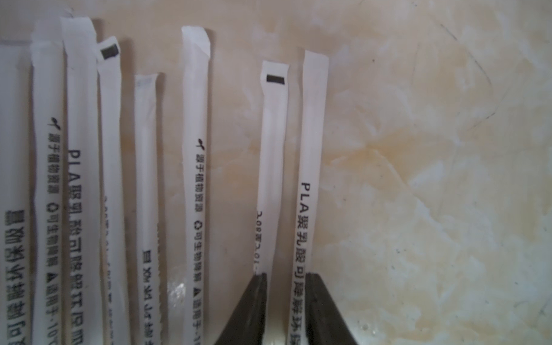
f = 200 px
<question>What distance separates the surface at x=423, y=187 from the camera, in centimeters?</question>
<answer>11.4 centimeters.</answer>
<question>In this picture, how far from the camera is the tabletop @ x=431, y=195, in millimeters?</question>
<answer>114 millimeters.</answer>
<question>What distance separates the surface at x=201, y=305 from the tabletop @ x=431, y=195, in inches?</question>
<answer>5.4 inches.</answer>
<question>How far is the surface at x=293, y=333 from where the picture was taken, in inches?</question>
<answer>4.1 inches.</answer>
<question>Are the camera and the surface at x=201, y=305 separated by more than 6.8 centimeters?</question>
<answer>Yes.</answer>
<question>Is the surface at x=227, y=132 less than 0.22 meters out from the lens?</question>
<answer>Yes.</answer>
